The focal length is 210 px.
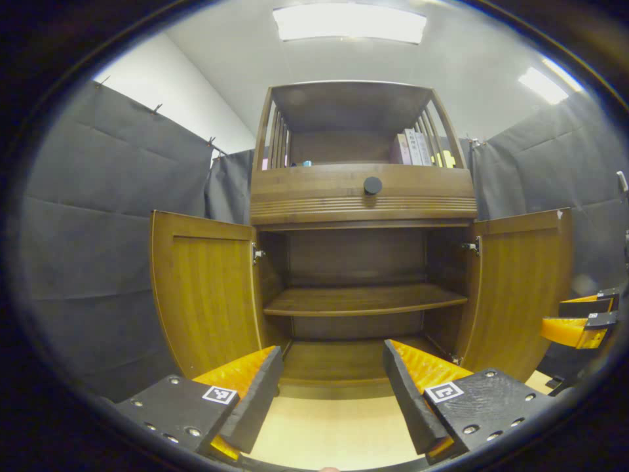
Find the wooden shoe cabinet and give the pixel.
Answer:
[363, 196]

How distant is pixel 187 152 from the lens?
6.88 inches

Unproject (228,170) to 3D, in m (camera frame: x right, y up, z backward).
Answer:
(-0.096, 0.083, -0.209)

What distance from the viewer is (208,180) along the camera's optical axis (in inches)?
8.00

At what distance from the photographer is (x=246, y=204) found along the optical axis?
0.648 feet

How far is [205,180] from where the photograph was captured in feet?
0.661

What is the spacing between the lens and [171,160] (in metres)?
0.155

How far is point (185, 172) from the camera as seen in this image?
17.5 cm

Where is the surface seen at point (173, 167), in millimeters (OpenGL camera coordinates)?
(-136, 75, -159)

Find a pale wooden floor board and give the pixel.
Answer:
(332, 426)

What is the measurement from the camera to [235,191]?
202mm

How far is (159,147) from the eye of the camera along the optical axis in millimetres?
137
